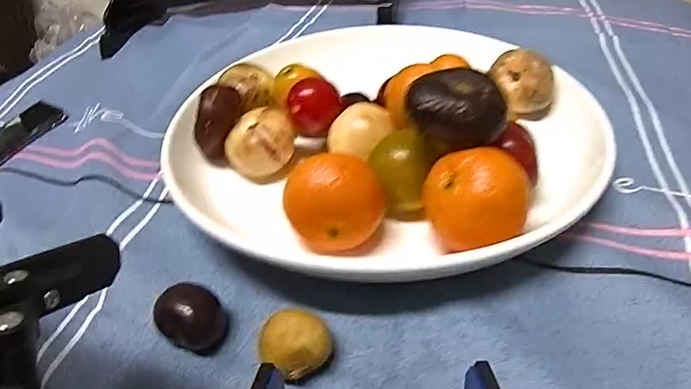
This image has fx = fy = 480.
Prompt: right or left: where does the red tomato @ (312,101) have to go to get to the dark purple fruit @ (190,316)?
Response: left

Prompt: Given that the dark purple fruit @ (190,316) won't move, must the orange @ (472,189) go left or right to reach it?
Response: left

Prompt: Imagine someone sliding the orange @ (472,189) over to the white plate @ (242,214). Right or left, in the image?
Response: left

Prompt: I need the image direction: is the dark purple fruit @ (190,316) up or down from the red tomato @ (312,101) in this shot?
Response: down

